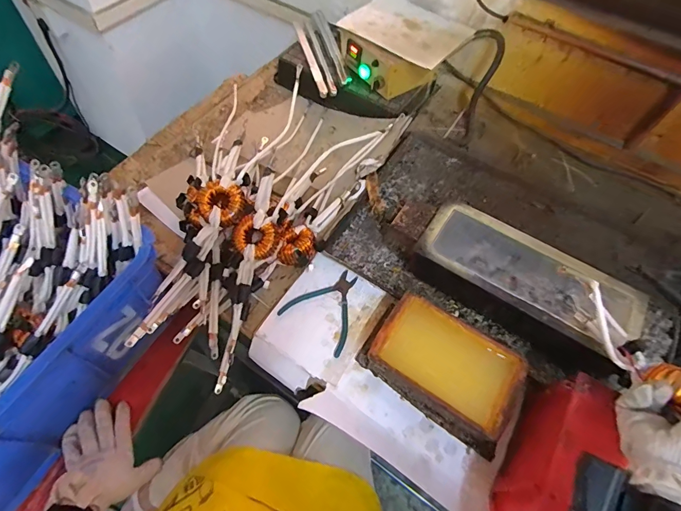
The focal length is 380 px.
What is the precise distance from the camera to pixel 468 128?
3.082 ft

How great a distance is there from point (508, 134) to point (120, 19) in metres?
1.19

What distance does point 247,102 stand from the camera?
36.97 inches

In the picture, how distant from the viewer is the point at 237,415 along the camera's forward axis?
69.6cm

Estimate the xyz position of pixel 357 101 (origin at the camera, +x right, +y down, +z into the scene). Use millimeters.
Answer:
(37, -363, 902)

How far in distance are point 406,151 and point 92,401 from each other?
2.529ft

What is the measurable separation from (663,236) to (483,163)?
38.3 cm

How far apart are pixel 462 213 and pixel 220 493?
58.6 cm

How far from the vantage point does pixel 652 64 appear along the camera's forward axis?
788 mm

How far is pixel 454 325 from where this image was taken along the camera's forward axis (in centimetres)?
60.1

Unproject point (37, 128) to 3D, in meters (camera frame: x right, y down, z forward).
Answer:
(-1.420, -0.593, 1.704)

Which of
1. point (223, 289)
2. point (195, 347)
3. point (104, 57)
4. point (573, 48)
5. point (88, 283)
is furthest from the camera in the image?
point (104, 57)

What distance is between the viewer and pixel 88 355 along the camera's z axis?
0.55 m

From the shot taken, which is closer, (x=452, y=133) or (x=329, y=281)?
(x=329, y=281)

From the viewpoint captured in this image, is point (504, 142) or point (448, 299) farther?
point (504, 142)

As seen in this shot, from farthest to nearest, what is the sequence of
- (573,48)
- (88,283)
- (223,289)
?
(573,48), (223,289), (88,283)

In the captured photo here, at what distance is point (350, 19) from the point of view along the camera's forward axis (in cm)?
91.5

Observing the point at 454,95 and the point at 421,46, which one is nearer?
the point at 421,46

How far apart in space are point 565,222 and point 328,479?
65.3cm

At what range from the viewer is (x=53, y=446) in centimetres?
55.9

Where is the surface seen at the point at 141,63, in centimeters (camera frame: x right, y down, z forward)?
(-69.9, -67.0, 129.4)

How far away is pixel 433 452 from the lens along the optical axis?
55.8cm

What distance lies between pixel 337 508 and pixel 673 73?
38.99 inches
